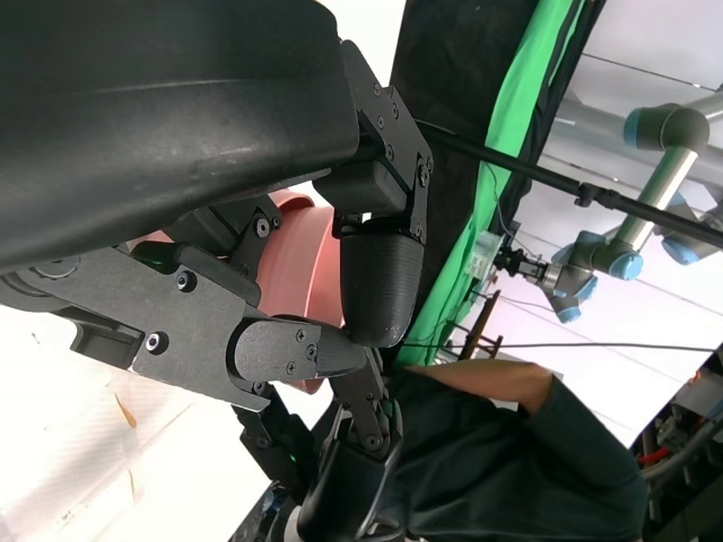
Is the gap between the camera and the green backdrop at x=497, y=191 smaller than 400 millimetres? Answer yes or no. No
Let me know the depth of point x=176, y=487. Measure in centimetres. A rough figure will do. 44
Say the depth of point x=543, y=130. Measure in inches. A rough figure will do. 44
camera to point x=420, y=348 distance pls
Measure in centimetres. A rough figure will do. 106
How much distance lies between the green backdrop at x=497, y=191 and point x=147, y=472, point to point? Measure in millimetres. 770
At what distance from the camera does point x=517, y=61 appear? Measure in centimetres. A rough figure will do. 69
